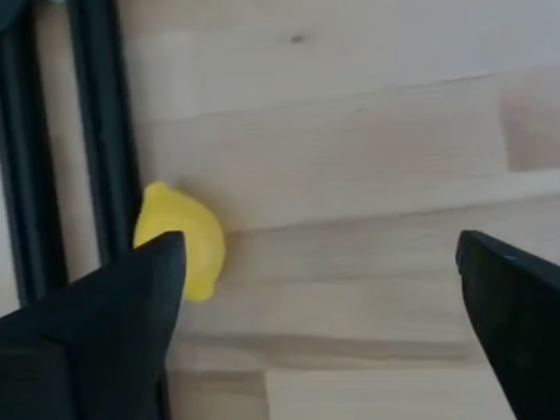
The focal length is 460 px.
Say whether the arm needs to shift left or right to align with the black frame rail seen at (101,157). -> left
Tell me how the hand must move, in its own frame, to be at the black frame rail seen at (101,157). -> left: 10.0cm; down: 2.1cm; forward: 13.8cm
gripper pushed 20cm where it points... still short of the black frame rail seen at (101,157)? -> no
